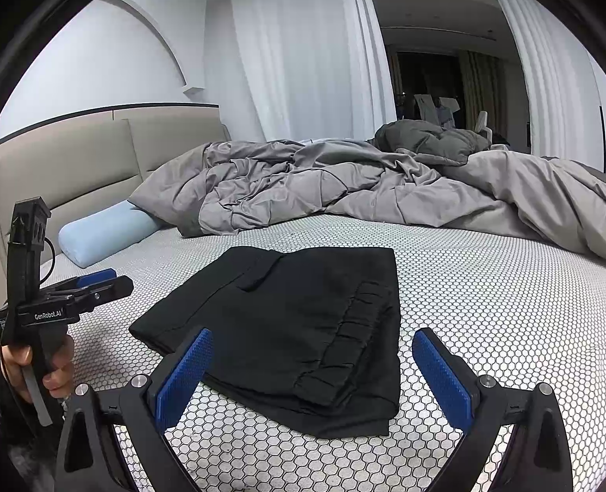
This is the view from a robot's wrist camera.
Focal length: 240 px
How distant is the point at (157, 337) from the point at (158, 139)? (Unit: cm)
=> 129.8 cm or so.
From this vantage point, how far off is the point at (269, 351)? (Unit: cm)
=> About 20.1 cm from the camera.
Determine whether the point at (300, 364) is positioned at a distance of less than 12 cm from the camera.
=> no
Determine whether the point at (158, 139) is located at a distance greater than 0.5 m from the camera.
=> yes
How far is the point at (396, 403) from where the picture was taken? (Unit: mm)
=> Close to 144 mm.
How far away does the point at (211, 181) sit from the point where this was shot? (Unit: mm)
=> Its depth is about 777 mm.
